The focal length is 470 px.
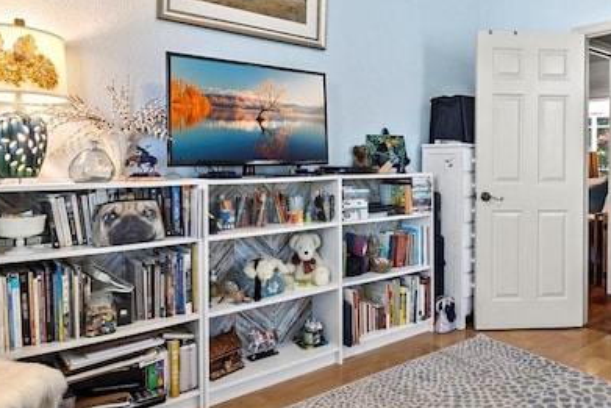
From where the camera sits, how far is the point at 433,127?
137 inches

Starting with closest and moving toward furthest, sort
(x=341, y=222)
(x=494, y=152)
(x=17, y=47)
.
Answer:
1. (x=17, y=47)
2. (x=341, y=222)
3. (x=494, y=152)

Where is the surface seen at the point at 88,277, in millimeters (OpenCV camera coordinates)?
(-905, 303, 2050)

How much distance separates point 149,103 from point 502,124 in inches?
90.8

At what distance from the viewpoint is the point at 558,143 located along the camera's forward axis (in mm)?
3203

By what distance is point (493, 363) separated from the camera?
270cm

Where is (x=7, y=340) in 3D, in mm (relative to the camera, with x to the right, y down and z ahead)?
(-1099, 498, 1839)

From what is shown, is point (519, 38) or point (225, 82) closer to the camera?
point (225, 82)

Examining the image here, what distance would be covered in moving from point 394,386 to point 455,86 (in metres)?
2.42

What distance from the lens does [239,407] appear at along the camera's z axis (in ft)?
7.66

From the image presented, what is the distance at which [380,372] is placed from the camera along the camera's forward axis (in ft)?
8.63

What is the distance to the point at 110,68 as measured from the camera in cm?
229

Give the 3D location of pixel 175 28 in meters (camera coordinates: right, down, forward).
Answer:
(-0.67, -0.92, 2.46)

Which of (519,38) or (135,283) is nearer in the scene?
(135,283)

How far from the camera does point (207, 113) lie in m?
2.49

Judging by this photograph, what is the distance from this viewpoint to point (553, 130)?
3.20m

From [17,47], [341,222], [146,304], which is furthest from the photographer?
[341,222]

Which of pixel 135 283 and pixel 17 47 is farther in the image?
pixel 135 283

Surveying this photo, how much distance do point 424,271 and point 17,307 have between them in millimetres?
2349

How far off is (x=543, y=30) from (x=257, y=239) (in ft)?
8.86

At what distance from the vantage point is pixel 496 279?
3.27m

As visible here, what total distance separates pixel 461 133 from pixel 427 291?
44.9 inches

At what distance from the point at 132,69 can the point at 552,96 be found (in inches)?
107
